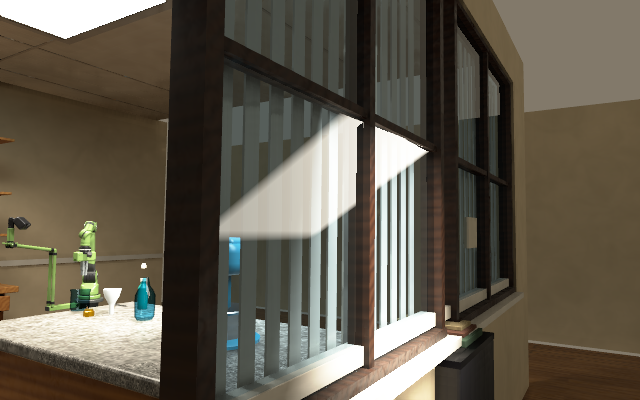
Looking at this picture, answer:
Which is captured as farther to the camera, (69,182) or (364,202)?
(69,182)

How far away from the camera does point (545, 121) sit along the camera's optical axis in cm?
605.0

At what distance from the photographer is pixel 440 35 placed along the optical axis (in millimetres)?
2207

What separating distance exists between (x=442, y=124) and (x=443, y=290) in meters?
0.78

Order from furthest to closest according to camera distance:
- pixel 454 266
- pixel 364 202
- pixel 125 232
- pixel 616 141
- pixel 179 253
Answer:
1. pixel 125 232
2. pixel 616 141
3. pixel 454 266
4. pixel 364 202
5. pixel 179 253

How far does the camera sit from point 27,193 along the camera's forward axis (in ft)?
17.40

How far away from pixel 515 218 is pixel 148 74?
12.560ft

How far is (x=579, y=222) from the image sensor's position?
5.78 metres

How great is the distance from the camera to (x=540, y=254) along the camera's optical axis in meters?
5.99

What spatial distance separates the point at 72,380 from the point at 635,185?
6.06 metres

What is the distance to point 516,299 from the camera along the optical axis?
344.7cm

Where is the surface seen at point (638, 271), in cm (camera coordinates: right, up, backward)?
(374.3, -84.0, -542.7)

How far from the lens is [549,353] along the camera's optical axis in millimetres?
5341

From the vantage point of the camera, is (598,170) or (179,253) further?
(598,170)

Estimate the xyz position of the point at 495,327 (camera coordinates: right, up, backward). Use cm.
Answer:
(114.9, -83.4, -302.2)

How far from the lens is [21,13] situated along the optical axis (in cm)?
340.8

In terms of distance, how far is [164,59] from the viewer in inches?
172.18

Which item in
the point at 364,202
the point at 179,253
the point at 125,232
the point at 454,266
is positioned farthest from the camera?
the point at 125,232

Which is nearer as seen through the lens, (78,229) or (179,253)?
(179,253)

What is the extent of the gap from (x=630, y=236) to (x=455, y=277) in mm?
4349

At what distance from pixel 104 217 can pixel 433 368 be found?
5.36m

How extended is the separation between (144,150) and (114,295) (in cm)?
455.2

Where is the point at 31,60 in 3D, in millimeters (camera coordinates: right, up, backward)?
(-2774, 1341, -4439)
